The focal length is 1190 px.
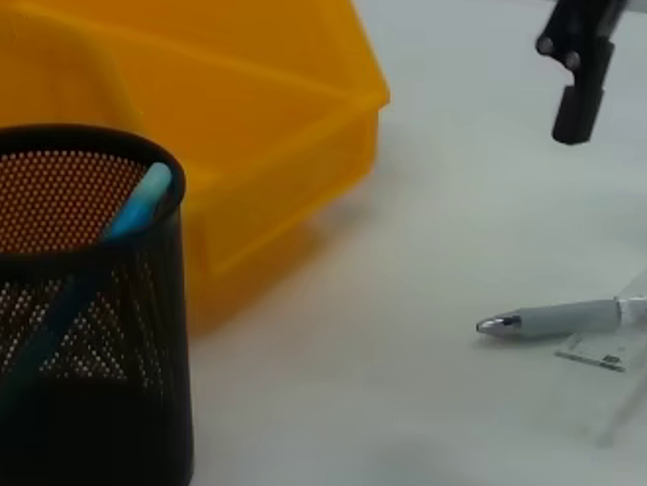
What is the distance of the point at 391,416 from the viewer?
0.416 m

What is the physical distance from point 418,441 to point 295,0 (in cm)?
20.6

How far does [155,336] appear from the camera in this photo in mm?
341

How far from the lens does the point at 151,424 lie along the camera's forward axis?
353 mm

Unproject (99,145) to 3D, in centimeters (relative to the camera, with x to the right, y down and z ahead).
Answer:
(-6.9, -3.0, 37.3)

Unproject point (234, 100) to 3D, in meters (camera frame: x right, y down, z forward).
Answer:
(-0.040, -0.065, 0.545)

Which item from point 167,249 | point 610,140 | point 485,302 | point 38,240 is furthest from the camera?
point 610,140

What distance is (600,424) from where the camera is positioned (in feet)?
1.355

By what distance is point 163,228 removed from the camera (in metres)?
0.328

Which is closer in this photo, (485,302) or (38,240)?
(38,240)

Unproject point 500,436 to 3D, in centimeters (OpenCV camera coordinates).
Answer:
(6.1, 6.6, 40.6)

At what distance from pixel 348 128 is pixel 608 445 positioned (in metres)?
0.170

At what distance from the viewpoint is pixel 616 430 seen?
1.345 ft

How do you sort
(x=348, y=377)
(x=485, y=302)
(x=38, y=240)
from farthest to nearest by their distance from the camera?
(x=485, y=302), (x=348, y=377), (x=38, y=240)

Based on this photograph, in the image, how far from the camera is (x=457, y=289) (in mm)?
490

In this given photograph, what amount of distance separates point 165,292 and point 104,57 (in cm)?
10.7

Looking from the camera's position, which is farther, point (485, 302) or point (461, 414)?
point (485, 302)

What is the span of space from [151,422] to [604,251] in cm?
24.5

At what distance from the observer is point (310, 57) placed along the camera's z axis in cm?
51.7

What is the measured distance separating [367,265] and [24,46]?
16.8 centimetres

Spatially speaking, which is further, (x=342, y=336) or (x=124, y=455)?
(x=342, y=336)

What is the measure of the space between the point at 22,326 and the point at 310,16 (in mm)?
236

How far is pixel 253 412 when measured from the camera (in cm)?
41.8
